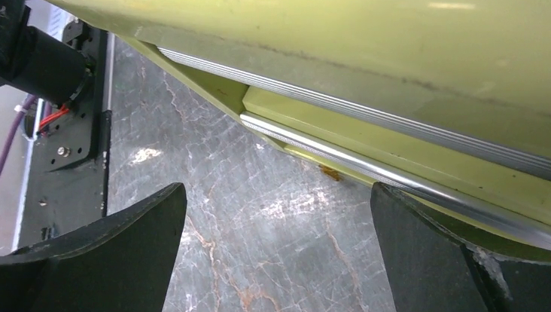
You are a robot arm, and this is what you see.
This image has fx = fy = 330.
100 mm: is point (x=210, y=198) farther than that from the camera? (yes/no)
yes
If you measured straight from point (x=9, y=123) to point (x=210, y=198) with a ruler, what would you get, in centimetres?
34.0 cm
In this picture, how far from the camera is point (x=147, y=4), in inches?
3.1 in
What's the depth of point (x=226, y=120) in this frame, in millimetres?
267 mm
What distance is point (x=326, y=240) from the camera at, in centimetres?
20.5 cm
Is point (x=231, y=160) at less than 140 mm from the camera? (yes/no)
no
